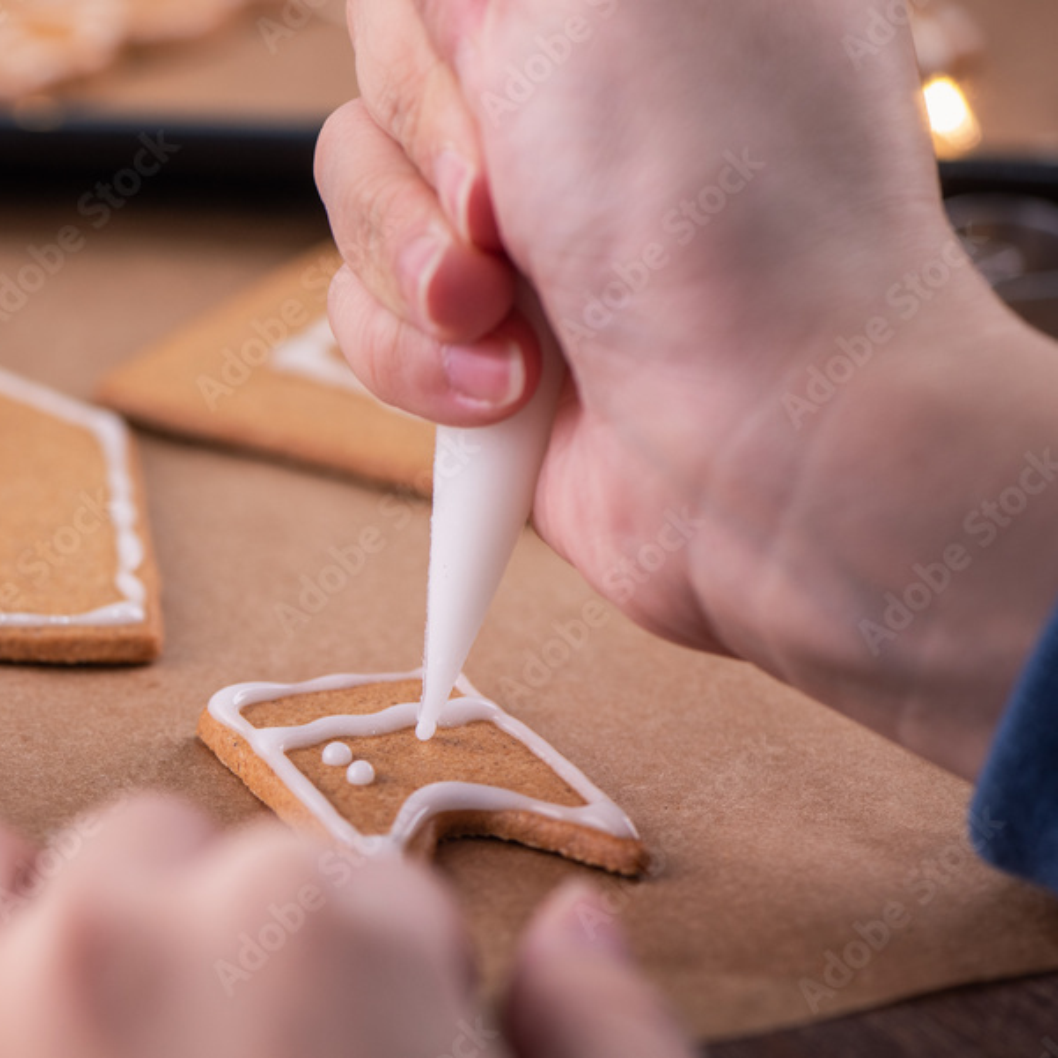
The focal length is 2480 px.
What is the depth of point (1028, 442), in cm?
27.7
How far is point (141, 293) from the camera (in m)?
0.488
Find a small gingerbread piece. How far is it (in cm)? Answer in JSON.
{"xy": [405, 775], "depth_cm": 32.3}
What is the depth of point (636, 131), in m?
0.291
